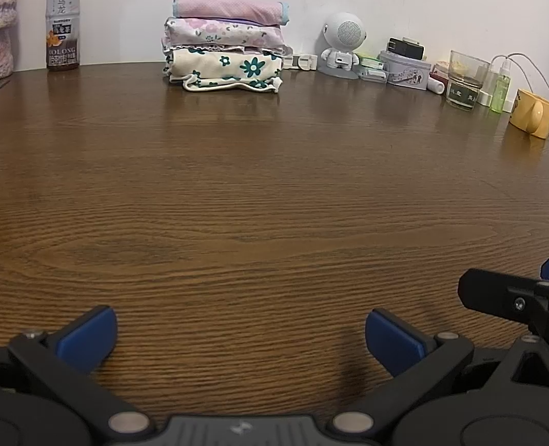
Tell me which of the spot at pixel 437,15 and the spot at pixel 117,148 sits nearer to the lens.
the spot at pixel 117,148

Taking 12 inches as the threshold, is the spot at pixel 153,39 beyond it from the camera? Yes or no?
yes

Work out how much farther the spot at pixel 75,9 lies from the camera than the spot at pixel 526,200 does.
about 7.0 inches

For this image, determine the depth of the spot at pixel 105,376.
about 5.2 inches

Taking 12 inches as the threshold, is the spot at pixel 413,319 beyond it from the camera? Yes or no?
no

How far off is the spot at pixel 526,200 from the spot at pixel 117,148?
about 16.1 inches

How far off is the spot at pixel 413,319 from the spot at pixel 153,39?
about 26.7 inches

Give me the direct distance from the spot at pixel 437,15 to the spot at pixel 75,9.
about 30.8 inches

